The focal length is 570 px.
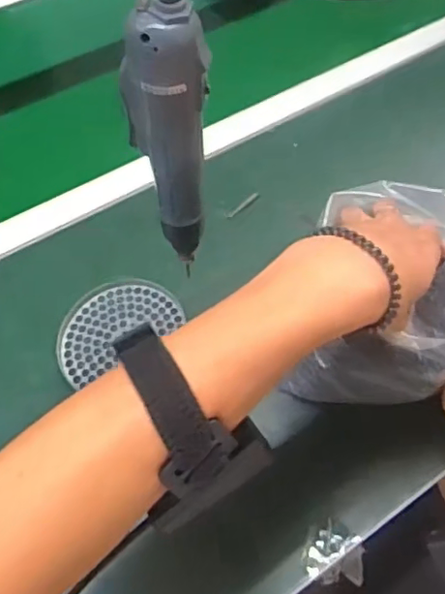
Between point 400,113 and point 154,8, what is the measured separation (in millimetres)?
511

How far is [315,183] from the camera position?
2.089 feet

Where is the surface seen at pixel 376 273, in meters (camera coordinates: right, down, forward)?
(0.080, -0.014, 0.291)

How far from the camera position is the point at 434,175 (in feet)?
2.14

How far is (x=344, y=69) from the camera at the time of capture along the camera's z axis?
0.72m

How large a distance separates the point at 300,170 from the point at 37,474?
1.530ft

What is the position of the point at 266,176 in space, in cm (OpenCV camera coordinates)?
(5.1, -13.9, 63.0)

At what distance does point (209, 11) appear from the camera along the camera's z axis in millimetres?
799

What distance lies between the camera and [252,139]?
0.64m

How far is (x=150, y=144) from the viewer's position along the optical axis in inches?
12.88

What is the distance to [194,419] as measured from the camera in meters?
0.27

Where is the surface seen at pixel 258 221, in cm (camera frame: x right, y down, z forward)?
(4.1, -8.6, 61.7)

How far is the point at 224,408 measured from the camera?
27.5 cm

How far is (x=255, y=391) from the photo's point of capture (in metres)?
0.28
